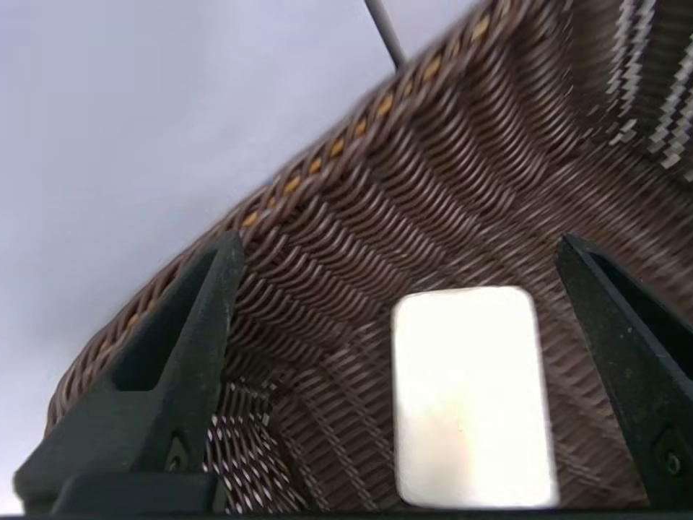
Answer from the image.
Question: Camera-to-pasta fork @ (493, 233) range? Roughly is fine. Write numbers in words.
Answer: Not in this picture.

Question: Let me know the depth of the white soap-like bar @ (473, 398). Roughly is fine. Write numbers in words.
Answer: Eighteen centimetres.

